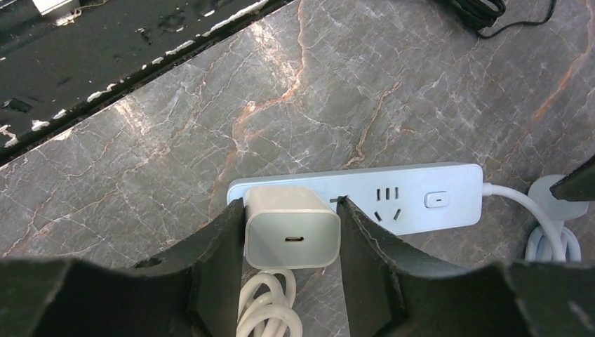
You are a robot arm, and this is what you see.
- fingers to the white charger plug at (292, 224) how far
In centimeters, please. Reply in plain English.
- Distance from the claw tips to the white charger plug at (292, 224) is estimated at 2.4 cm.
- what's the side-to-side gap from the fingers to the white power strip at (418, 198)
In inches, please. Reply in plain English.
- Relative to the jaws, the side-to-side position of the white power strip at (418, 198) is 3.2 in right.
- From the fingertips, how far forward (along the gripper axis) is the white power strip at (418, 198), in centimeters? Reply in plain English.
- Along the tool axis, the white power strip at (418, 198) sits beyond the tool tip by 2.9 cm.
